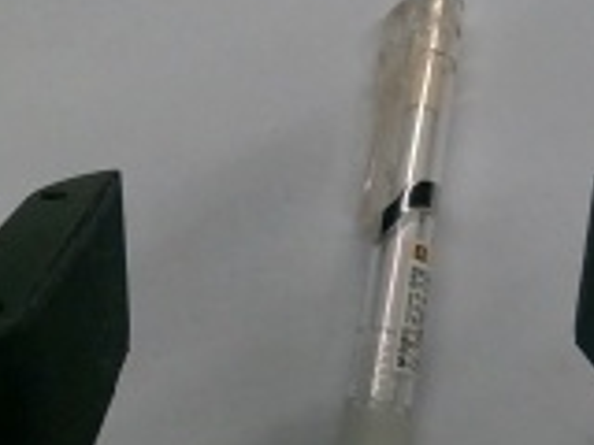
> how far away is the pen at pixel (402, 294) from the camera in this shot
Somewhere near 14.9 cm.
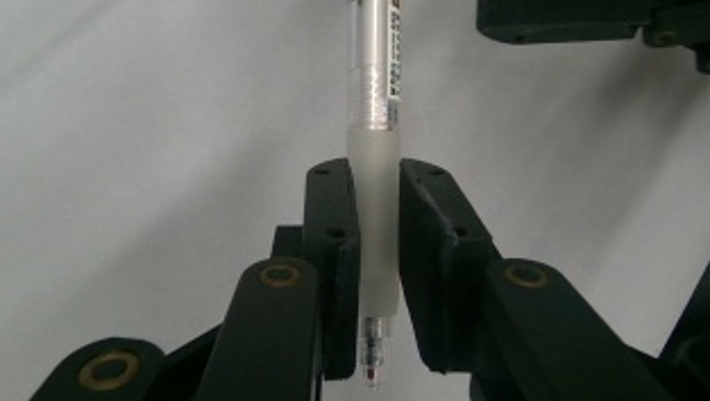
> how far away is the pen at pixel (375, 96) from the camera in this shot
Somewhere near 10.0 cm.
